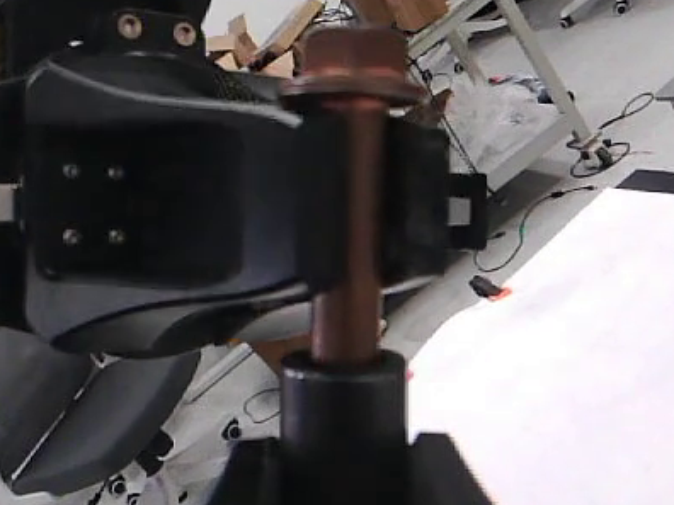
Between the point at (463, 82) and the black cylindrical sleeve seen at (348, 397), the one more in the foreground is the black cylindrical sleeve seen at (348, 397).
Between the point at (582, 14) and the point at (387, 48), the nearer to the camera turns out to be the point at (387, 48).
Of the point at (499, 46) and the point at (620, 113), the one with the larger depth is the point at (499, 46).
